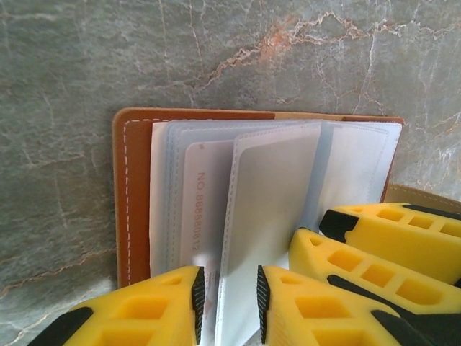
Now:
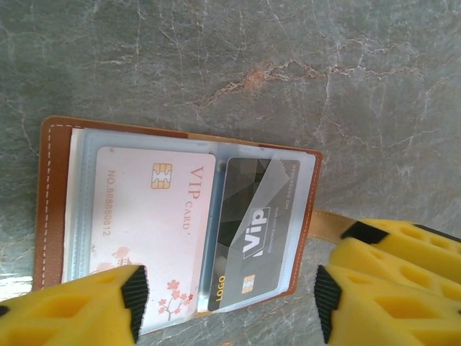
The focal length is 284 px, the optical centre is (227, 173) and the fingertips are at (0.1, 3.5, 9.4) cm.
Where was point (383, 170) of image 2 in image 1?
[424, 155]
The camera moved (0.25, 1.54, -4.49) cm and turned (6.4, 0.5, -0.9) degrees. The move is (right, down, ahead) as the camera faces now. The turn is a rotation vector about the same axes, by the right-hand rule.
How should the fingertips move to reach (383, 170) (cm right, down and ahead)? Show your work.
Same point in image 1: (424, 155)
Lens distortion: small
Without the rotation = (424, 155) rotated by (-6.4, -0.5, 0.9) degrees = (420, 190)
Disparity in x = 420 - 383 = 37 px
Pixels from centre = 420 - 227 = 193 px
Depth = (focal length * move right - pixels from centre * move ahead) / disparity = (284 * 0.25 - 193 * (-4.49)) / 37 = (71 - (-866.57)) / 37 = 937.57 / 37 = 25.3 cm
Right of the camera ≈ 14.0 cm
Down from the camera ≈ -0.3 cm
Offset = (right, down, depth) - fingertips = (14.0, -0.3, 25.3) - (0.1, 3.5, 9.4) = (13.9, -3.8, 15.9) cm
If I closed now, would that point be between the fingertips? no
